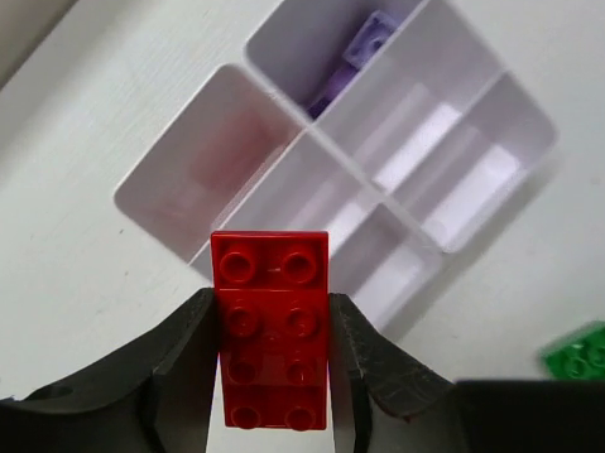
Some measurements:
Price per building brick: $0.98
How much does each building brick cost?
Each building brick costs $0.98.
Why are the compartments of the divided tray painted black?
They aren't black; they're white.
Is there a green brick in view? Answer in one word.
Yes
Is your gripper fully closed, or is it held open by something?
Held partly open by a brick
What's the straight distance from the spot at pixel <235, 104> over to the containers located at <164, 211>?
Approximately 74 mm
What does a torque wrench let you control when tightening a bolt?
The amount of torque applied
